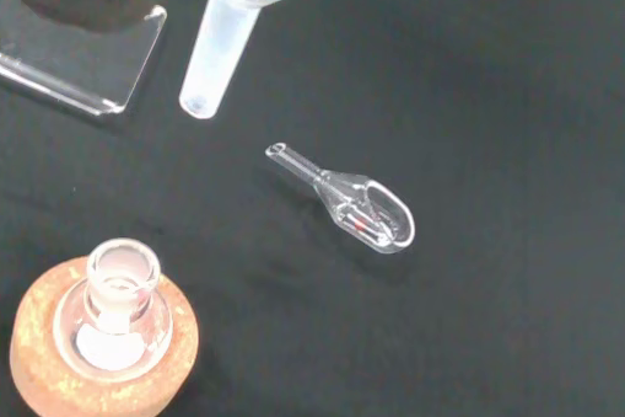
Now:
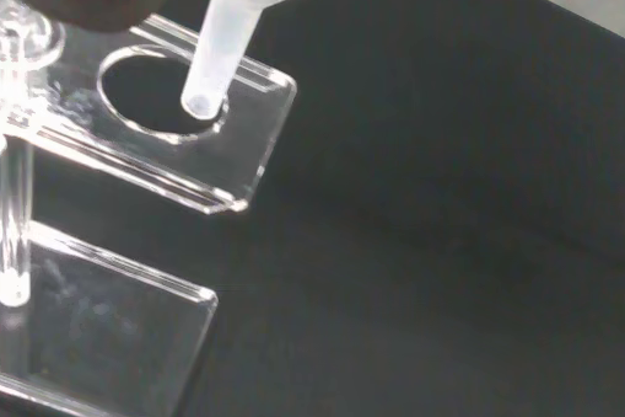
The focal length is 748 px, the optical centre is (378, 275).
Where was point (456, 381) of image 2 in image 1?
[383, 114]
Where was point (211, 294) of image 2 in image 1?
[161, 11]
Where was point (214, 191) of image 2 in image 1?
out of view
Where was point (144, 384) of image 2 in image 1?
[101, 74]
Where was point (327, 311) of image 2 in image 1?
[266, 43]
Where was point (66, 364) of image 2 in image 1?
[28, 47]
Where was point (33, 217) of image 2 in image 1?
out of view
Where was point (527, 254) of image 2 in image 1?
[446, 26]
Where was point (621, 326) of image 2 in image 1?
[527, 93]
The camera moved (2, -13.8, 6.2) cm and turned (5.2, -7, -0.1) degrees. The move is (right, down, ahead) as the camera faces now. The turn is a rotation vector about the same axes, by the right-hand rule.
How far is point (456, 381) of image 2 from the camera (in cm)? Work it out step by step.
In image 1: (383, 114)
Lens distortion: small
Without the rotation = (383, 114) rotated by (-5.2, 7, 0.1) degrees = (474, 183)
Disparity in y = 183 - 381 = -198 px
Pixels from centre = 183 - 275 = -92 px
Depth = (focal length * move down - pixels from centre * move ahead) / disparity = (748 * (-13.8) - (-92) * 6.2) / (-198) = (-10322.4 - (-570.4)) / (-198) = -9752 / (-198) = 49.3 cm
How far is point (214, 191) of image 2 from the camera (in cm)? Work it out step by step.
In image 1: out of view, so can't triangulate
Depth ≈ 26.9 cm
